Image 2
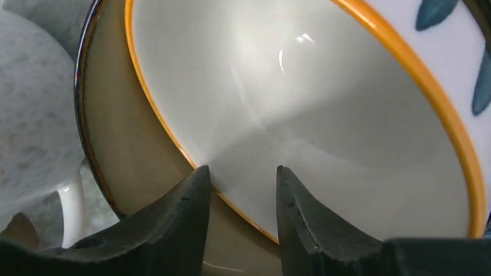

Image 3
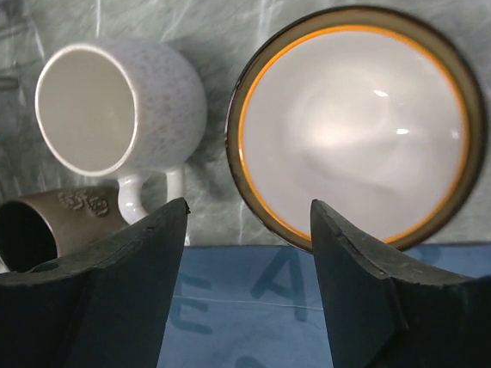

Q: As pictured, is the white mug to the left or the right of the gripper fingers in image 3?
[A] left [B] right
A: A
